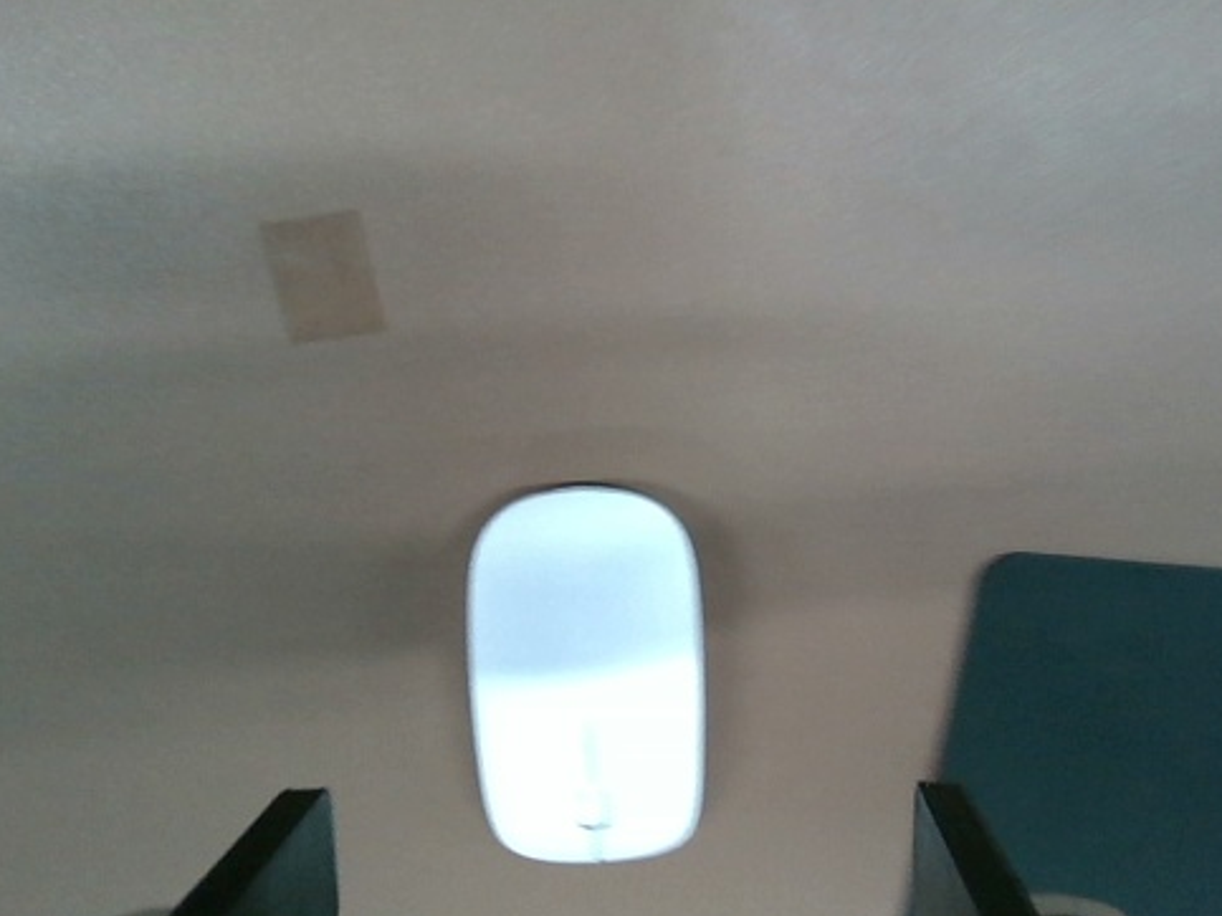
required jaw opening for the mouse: 2.4 in
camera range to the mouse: 10.2 in
